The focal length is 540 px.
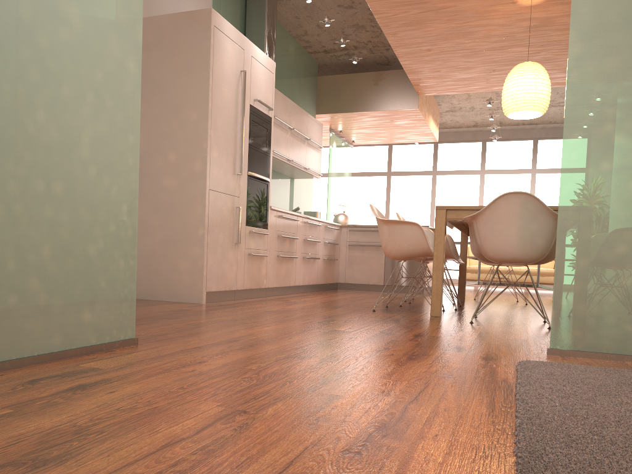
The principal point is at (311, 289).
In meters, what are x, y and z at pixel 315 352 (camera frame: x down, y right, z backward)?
(0.25, 0.01, -2.21)

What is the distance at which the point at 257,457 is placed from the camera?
1009mm

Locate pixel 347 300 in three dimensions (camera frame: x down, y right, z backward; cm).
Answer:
(11, 34, -532)

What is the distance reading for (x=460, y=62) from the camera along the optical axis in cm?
645

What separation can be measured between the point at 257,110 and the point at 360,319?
243cm

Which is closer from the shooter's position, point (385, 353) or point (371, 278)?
point (385, 353)

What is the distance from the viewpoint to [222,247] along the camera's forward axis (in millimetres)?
4520

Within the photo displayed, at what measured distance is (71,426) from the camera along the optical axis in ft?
3.75

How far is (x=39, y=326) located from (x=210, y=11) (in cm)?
330

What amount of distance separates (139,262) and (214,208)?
0.77 meters

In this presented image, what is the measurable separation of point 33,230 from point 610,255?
2226 millimetres

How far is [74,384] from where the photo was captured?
4.93ft

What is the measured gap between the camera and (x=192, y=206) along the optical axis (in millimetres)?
4288

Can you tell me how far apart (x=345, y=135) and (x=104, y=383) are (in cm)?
870

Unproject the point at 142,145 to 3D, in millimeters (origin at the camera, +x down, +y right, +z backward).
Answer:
(-1173, -1382, -4437)

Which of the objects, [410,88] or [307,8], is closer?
[307,8]

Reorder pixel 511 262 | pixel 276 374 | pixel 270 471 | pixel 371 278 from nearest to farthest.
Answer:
1. pixel 270 471
2. pixel 276 374
3. pixel 511 262
4. pixel 371 278

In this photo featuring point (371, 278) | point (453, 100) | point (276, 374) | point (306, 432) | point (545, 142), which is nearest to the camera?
point (306, 432)

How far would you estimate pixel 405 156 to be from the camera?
12273mm

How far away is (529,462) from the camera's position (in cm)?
99

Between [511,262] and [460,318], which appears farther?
[460,318]

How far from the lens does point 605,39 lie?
2288 mm

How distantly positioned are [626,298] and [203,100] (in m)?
3.27
